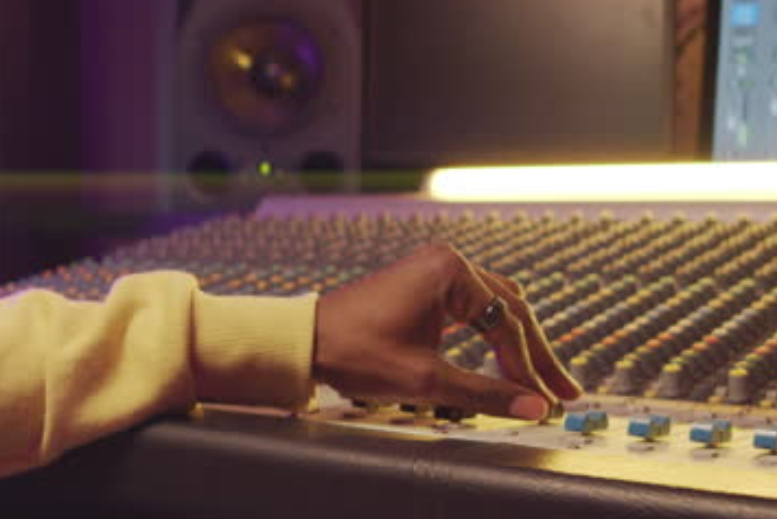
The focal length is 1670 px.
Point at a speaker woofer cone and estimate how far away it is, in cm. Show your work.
Position in the image: (265, 75)
Edge pixels: (211, 93), (322, 58)
Size in the image = √((322 - 211)² + (93 - 58)²) = 116 px
Real size ≈ 16.5 cm
Distance = focal length × real size / size in the image = 1670 × 16.5 / 116 = 237.5 cm
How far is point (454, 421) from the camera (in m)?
1.134
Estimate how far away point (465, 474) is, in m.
0.999
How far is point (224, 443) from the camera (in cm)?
108.8
